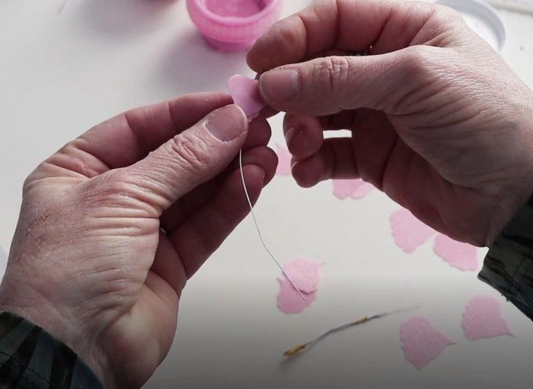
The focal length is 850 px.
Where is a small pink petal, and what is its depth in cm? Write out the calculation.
Position in the image: (422, 342)
Edge pixels: (404, 322), (435, 357)
Apparent size = √((435 − 404)² + (357 − 322)²) = 47 px
Actual size ≈ 2.2 cm
Distance from the camera = focal length × actual size / apparent size = 850 × 2.2 / 47 = 39.8 cm
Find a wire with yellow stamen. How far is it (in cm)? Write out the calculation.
Position in the image: (341, 328)
Edge pixels: (283, 353), (416, 307)
Apparent size = √((416 − 283)² + (353 − 307)²) = 141 px
Actual size ≈ 6.5 cm
Distance from the camera = focal length × actual size / apparent size = 850 × 6.5 / 141 = 39.2 cm
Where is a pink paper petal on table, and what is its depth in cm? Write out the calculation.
Position in the image: (484, 319)
Edge pixels: (466, 306), (512, 335)
Apparent size = √((512 − 466)² + (335 − 306)²) = 54 px
Actual size ≈ 2.6 cm
Distance from the camera = focal length × actual size / apparent size = 850 × 2.6 / 54 = 40.9 cm
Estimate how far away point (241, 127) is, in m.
0.359
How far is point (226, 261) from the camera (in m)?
0.411
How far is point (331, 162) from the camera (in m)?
0.415
